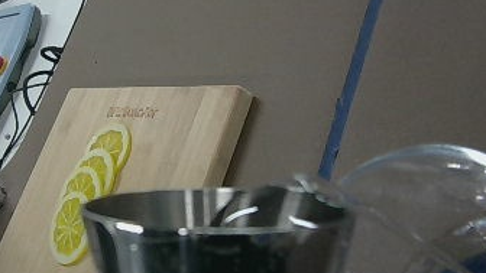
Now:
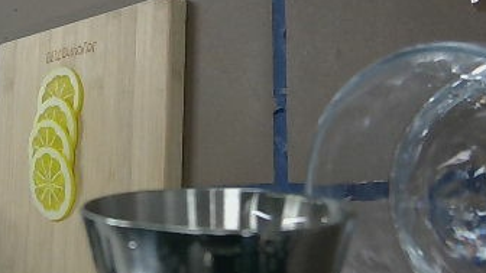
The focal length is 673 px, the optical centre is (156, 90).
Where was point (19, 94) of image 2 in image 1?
[72, 137]
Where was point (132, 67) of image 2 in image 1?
[183, 142]
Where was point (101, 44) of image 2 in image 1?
[162, 113]
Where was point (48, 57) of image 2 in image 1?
[110, 111]
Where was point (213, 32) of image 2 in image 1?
[269, 132]
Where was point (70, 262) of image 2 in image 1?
out of view
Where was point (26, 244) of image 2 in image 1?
out of view
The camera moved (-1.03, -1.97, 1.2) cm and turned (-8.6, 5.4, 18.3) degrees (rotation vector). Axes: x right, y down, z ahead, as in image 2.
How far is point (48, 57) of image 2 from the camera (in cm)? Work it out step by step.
In image 1: (110, 111)
Lens distortion: small
Corrected for the turn = (110, 111) rotated by (8.6, -5.4, -18.3) degrees = (39, 35)
Disparity in y = 35 - 57 = -22 px
Pixels from centre = 35 - 90 = -55 px
Depth = (focal length * move down - pixels from centre * move ahead) / disparity = (673 * (-1.97) - (-55) * 1.2) / (-22) = (-1325.81 - (-66)) / (-22) = -1259.81 / (-22) = 57.3 cm
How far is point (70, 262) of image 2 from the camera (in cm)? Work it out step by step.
In image 1: out of view, so can't triangulate
Depth by eye: about 52.1 cm
